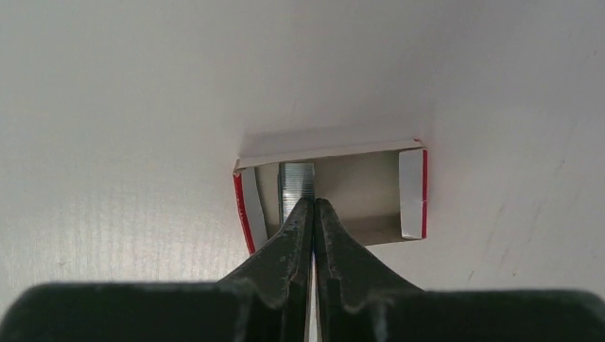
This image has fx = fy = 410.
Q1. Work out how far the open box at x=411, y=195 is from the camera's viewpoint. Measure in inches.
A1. Approximately 5.8 inches.

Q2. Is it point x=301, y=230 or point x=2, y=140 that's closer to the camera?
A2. Point x=301, y=230.

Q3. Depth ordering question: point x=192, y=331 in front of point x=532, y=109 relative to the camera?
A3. Yes.

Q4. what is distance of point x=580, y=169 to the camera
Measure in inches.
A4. Approximately 5.9 inches.

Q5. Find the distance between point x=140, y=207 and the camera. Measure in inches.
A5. Approximately 6.3 inches.

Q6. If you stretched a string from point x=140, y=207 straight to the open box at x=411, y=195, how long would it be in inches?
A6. Approximately 4.1 inches.

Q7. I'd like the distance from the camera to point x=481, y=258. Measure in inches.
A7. Approximately 6.6 inches.

